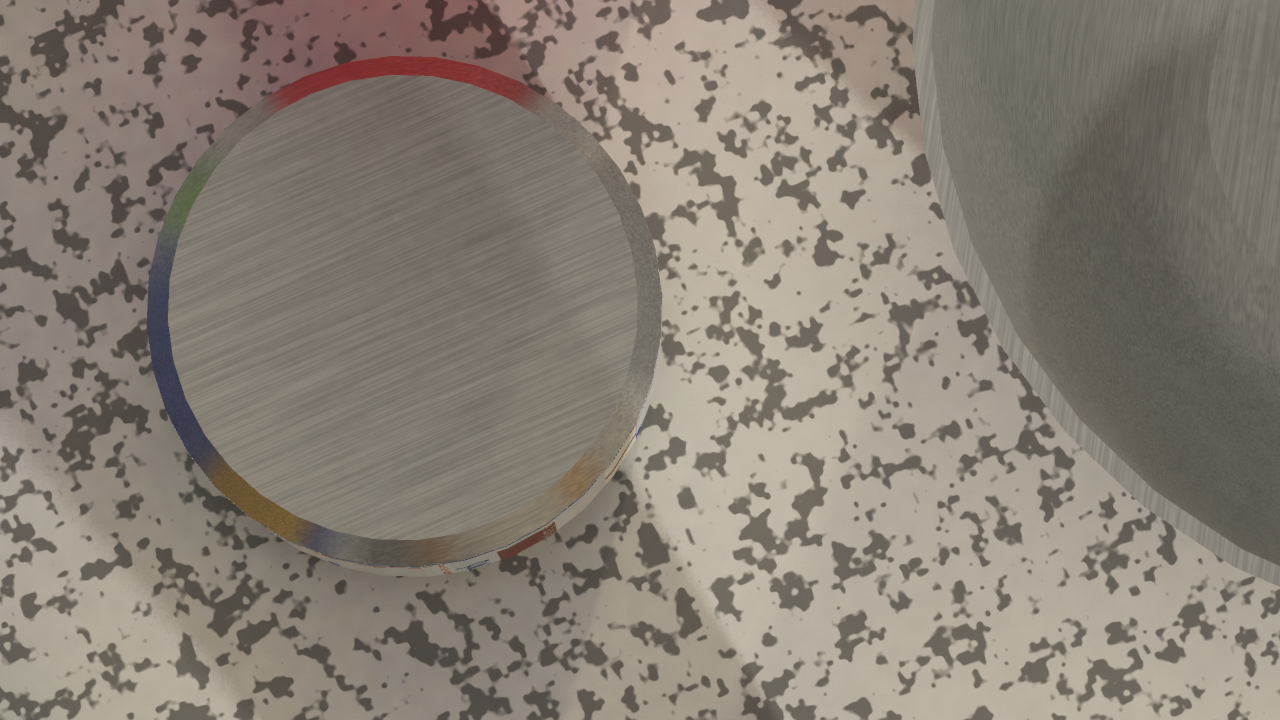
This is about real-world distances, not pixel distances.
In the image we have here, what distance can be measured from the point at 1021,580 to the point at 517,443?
9.5 centimetres

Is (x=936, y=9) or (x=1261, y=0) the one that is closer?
(x=936, y=9)

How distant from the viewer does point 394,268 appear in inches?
23.05

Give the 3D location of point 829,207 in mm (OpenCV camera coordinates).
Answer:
(33, -27, 622)

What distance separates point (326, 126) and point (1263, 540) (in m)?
0.166

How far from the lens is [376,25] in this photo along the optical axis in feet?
2.054

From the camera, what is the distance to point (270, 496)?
58.1 cm

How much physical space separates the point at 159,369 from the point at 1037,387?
0.473ft

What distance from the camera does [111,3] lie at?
62.7 cm

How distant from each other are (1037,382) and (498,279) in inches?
3.63

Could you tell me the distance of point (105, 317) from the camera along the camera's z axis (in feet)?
2.034

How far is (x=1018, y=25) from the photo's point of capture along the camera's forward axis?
0.598 m

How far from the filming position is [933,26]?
560mm

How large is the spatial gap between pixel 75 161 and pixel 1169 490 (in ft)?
0.654

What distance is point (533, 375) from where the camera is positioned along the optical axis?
58.3 cm

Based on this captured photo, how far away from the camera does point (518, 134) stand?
0.588 m

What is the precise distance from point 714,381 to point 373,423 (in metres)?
0.067

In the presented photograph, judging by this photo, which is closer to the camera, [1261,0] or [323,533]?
[323,533]

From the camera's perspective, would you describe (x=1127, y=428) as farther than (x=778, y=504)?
No

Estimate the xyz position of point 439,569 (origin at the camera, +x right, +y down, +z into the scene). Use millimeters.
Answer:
(-33, 35, 596)

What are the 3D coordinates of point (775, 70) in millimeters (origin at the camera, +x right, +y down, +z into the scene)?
(24, -51, 625)
